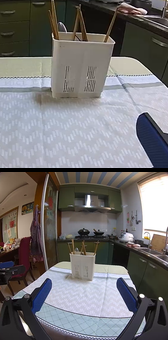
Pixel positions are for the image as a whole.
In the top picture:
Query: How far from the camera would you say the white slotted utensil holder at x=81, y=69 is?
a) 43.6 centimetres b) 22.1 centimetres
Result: a) 43.6 centimetres
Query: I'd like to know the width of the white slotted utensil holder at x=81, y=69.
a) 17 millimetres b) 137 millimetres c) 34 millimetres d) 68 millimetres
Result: b) 137 millimetres
